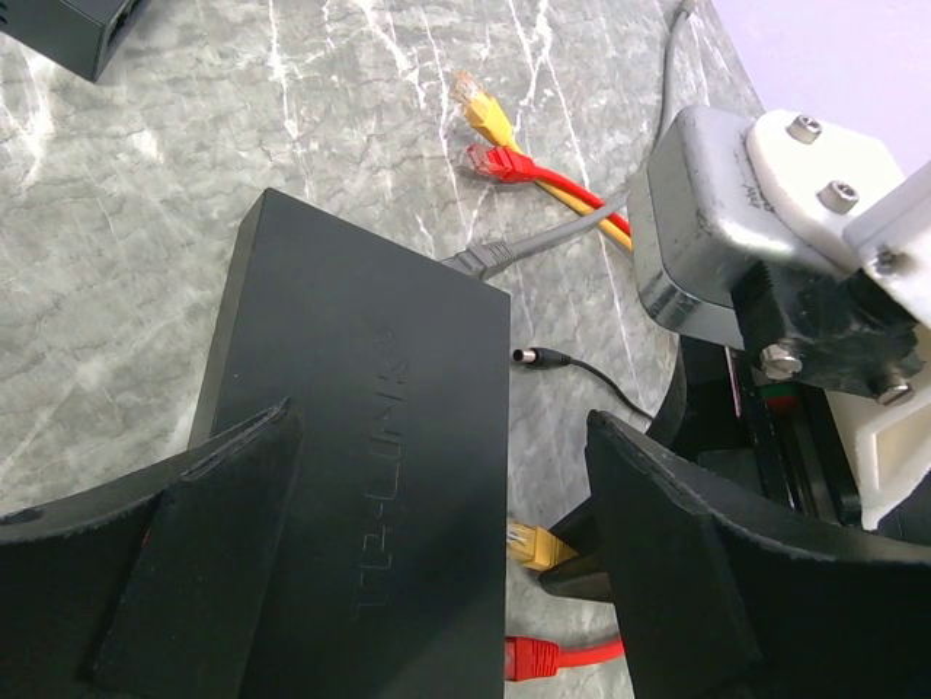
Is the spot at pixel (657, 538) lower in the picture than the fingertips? Yes.
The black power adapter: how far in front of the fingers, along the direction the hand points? 8.5 cm.
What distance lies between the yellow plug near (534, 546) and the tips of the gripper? 8.5 cm.
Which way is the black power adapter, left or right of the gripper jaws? Left.
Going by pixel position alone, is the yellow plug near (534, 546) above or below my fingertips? Below.
